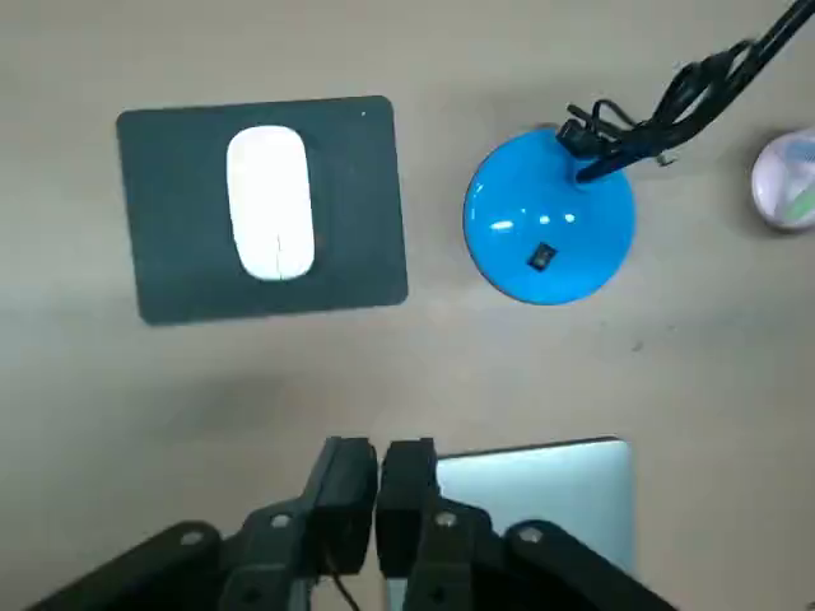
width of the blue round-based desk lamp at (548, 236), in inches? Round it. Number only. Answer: 5
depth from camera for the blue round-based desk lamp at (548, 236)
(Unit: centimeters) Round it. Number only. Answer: 39
